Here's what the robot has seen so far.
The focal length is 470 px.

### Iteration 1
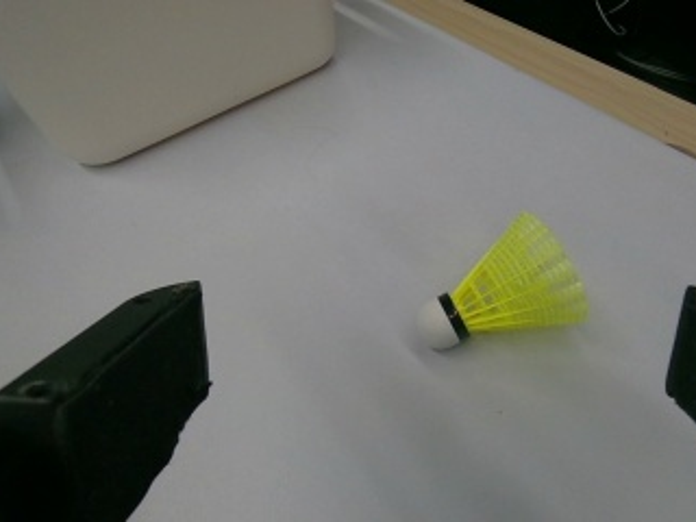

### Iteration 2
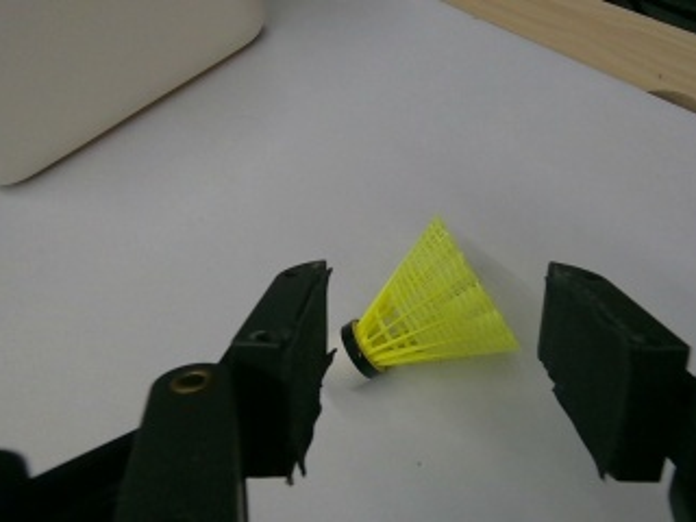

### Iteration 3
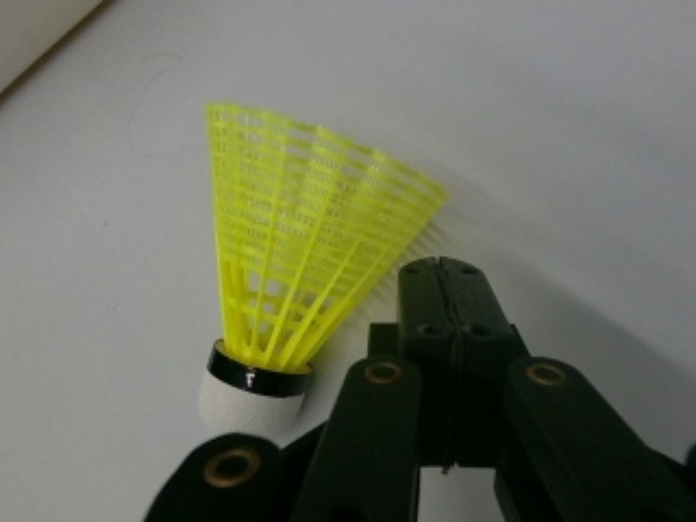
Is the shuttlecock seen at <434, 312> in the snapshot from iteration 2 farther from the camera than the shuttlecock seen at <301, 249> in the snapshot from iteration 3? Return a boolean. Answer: True
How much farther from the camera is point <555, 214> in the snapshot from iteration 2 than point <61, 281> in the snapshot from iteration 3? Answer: 4.5 cm
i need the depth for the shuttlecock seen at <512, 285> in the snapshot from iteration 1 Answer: Approx. 22.1 cm
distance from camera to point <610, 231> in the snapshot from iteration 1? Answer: Approx. 28.3 cm
